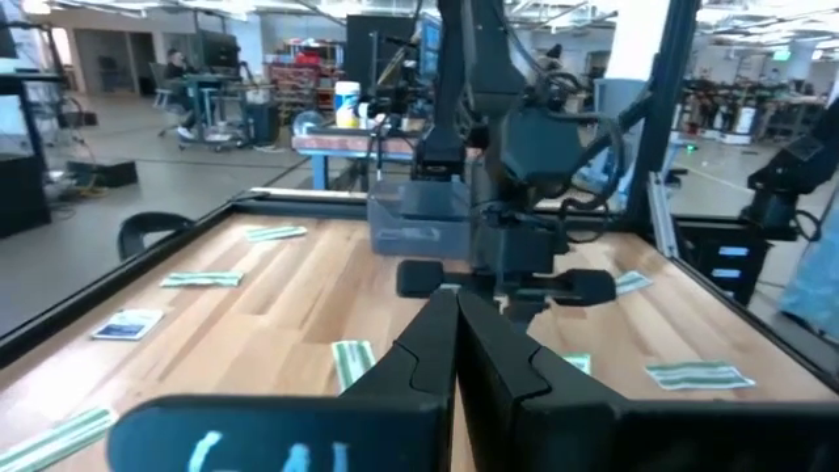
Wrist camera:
How far is the pale green adhesive bandage strip located at x=76, y=433 from the tool's pointing line, up or down, in the wrist camera image?
down: 180 millimeters
can u tell if the pale green adhesive bandage strip located at x=76, y=433 is left or right of gripper
left
Robot self-check: advance 80 millimeters in gripper direction; still short of the pale green adhesive bandage strip located at x=76, y=433? (Y/N)
Y
